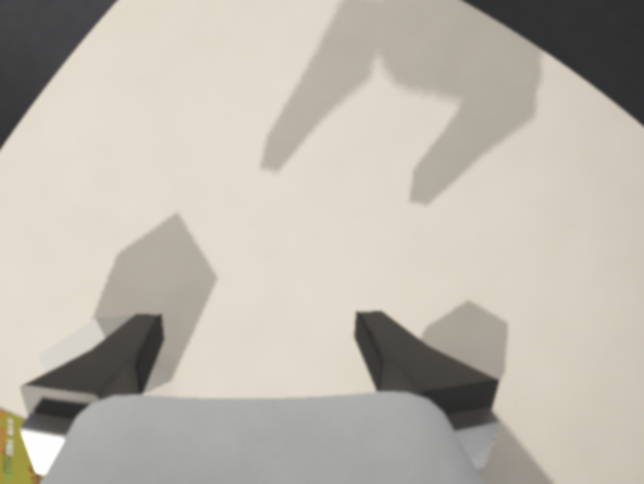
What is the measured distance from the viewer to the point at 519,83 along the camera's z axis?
0.559 feet

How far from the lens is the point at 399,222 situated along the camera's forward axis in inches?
6.54

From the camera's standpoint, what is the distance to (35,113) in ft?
0.586

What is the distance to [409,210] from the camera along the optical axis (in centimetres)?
16.7

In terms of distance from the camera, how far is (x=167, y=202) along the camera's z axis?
0.559ft

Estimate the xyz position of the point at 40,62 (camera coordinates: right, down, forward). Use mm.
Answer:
(-781, -487, 978)

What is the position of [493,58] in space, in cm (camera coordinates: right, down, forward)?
(7.8, -7.7, 17.2)

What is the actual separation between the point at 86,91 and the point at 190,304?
4.45 inches

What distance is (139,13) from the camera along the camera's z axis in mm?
182

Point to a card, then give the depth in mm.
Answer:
(2, 472), 157 mm

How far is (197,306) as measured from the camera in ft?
0.542

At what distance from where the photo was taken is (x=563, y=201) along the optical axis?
0.539 feet
